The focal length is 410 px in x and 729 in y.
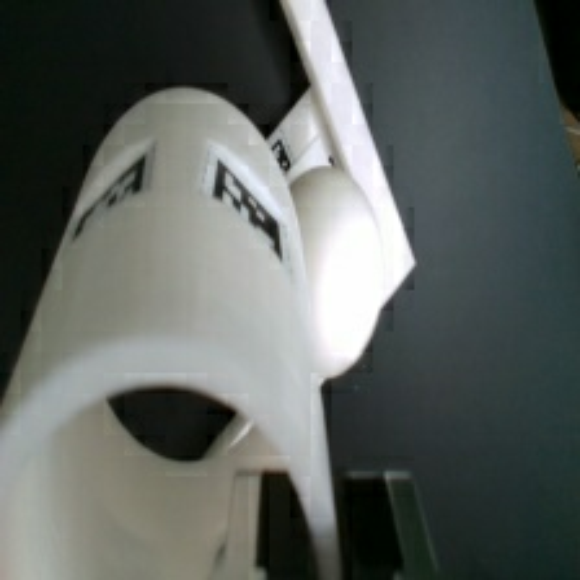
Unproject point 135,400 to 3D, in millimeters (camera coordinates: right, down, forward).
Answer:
(-127, 52, 329)

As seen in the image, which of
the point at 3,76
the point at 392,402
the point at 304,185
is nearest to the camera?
the point at 304,185

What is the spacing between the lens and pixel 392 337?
1.141ft

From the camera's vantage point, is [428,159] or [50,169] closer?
[50,169]

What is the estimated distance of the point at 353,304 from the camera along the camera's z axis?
186mm

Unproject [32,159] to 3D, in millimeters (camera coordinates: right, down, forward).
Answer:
(-192, -52, 300)

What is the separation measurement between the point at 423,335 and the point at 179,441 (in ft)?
0.69

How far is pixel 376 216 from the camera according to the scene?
30.4 centimetres

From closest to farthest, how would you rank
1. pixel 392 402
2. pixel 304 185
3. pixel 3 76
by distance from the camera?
pixel 304 185
pixel 3 76
pixel 392 402

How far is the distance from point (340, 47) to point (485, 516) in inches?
10.65

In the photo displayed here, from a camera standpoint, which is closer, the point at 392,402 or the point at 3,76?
the point at 3,76

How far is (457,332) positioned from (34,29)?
35.4 centimetres

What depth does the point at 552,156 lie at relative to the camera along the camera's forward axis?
34.6 centimetres

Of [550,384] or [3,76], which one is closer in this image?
[3,76]

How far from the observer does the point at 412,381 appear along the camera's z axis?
35.4 cm

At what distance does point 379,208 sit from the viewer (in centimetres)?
30.3

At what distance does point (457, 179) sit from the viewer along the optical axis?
339mm

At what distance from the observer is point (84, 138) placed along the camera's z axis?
0.30 meters

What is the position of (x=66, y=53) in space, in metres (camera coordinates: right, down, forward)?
(-0.164, -0.094, 0.295)

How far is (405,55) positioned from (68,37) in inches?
9.86

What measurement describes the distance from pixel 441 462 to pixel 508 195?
142 millimetres

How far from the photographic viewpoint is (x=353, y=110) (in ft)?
0.96

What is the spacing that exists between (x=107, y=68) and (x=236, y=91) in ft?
0.31
